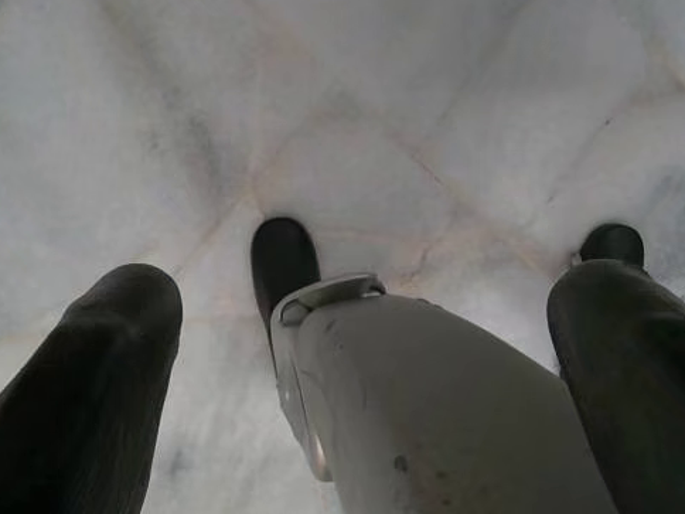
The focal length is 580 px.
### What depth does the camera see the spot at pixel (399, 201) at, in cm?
About 60.0 cm.

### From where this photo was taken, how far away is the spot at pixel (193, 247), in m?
It's 0.588 m away.

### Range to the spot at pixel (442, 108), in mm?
The camera is 592 mm from the spot at pixel (442, 108).

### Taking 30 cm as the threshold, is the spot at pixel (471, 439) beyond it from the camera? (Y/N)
N.

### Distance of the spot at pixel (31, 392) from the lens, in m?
The spot at pixel (31, 392) sits about 0.063 m away.

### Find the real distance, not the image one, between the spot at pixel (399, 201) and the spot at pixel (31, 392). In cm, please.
Looks like 54.9 cm.

